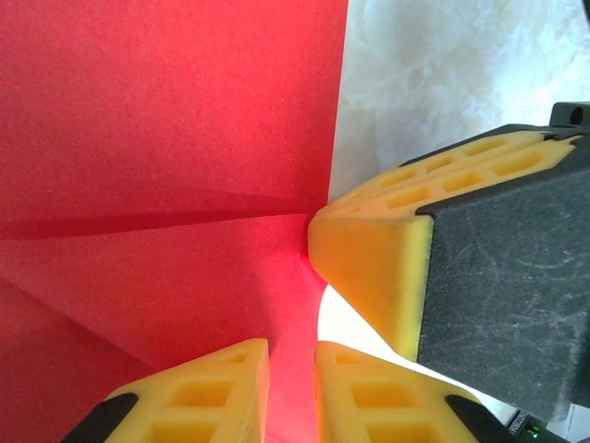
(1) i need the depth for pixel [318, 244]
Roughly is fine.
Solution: 10 centimeters.
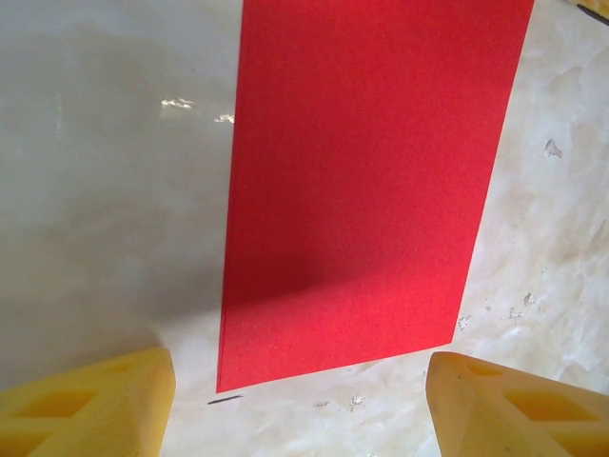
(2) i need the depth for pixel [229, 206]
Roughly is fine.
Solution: 9 centimeters.
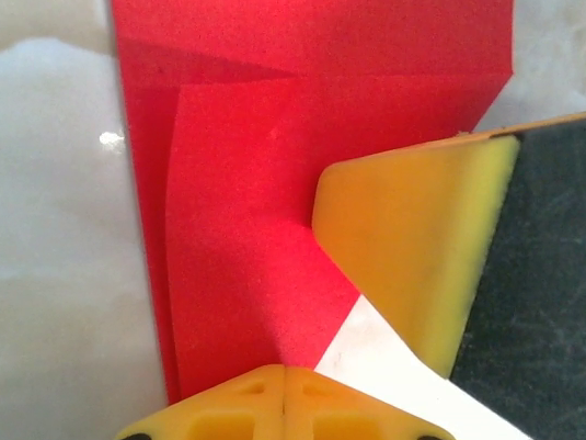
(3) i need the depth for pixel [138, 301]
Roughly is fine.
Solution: 7 centimeters.
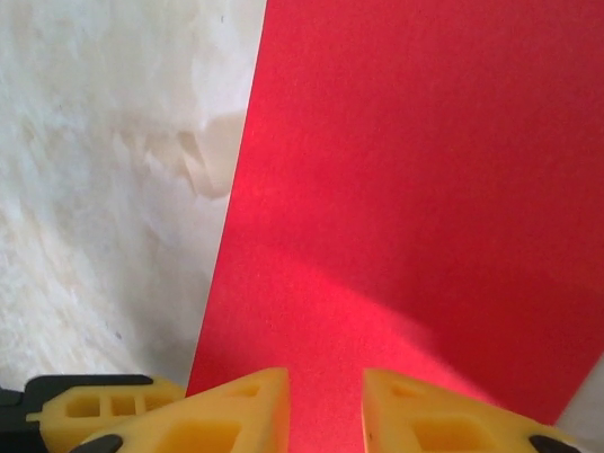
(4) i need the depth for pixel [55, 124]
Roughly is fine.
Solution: 20 centimeters.
